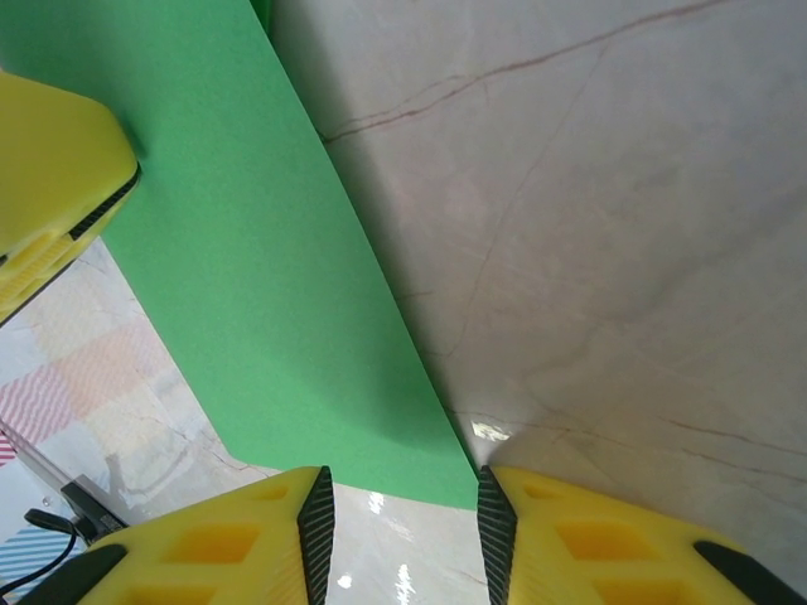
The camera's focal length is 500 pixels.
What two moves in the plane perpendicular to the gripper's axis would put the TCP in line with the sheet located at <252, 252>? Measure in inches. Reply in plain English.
To line the gripper up with the sheet located at <252, 252> in its own frame, it should move 1.2 in left and 1.4 in up.
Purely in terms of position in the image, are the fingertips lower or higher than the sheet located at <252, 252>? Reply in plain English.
In the image, the fingertips appear lower than the sheet located at <252, 252>.
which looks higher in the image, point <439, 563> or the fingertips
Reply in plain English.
In the image, the fingertips appear higher than point <439, 563>.
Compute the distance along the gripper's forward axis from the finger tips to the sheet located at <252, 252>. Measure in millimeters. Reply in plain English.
The forward distance from the fingertips along the approach axis to the sheet located at <252, 252> is 29 mm.
